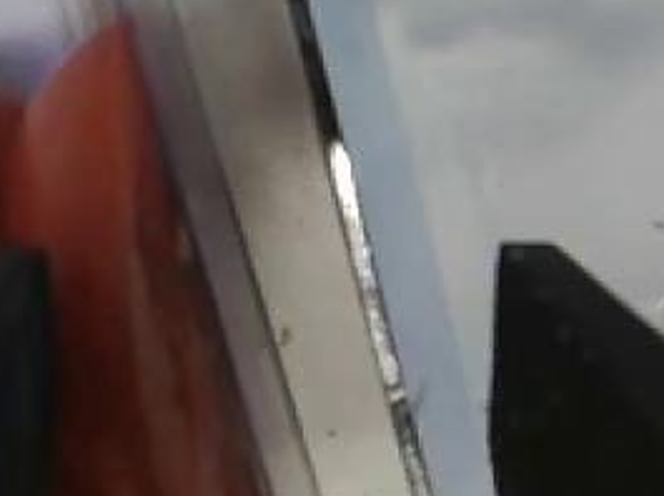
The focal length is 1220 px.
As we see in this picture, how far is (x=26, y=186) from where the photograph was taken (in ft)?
0.432

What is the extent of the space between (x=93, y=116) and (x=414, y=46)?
0.059 metres

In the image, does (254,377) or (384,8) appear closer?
(384,8)

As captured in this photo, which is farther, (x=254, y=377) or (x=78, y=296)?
(x=254, y=377)

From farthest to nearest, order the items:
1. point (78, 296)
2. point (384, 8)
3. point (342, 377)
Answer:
point (342, 377)
point (384, 8)
point (78, 296)

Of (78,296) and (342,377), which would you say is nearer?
(78,296)

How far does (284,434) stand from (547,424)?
0.336 ft

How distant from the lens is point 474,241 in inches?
7.41

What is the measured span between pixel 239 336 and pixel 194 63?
0.046m

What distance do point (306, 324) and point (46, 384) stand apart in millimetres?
79

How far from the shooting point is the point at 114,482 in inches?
5.21

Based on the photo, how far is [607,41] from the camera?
176mm

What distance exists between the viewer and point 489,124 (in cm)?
18.0

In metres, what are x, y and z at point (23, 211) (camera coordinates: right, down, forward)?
(-0.033, -0.004, 0.131)

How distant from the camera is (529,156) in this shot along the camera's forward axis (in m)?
0.183

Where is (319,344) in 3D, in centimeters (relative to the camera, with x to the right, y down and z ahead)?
(-0.2, 1.5, 19.6)

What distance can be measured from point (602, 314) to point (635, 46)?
0.083 m

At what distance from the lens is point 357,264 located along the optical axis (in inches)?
7.47

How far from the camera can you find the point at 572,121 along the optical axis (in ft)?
0.593

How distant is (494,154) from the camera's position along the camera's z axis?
0.182 m

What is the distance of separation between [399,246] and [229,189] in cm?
2.7

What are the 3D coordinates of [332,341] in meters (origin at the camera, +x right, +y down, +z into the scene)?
(0.000, 0.014, 0.196)

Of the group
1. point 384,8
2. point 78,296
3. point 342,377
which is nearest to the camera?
point 78,296
